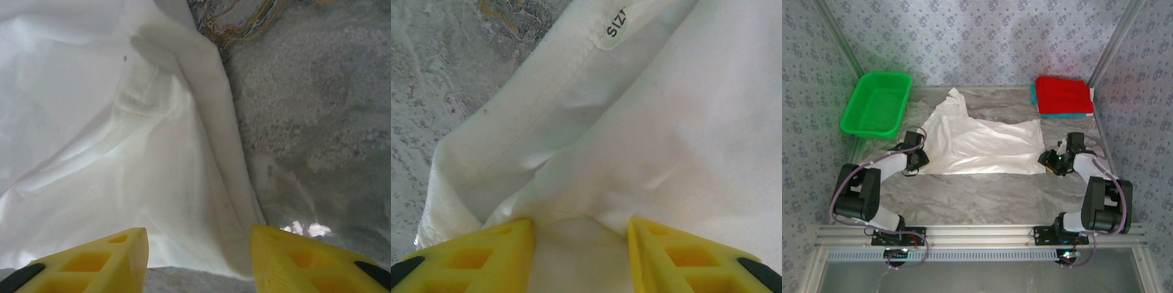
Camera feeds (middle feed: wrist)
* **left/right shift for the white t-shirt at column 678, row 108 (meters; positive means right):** 0.036
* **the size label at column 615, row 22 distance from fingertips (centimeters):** 7.7
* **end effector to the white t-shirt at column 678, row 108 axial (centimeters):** 2.1
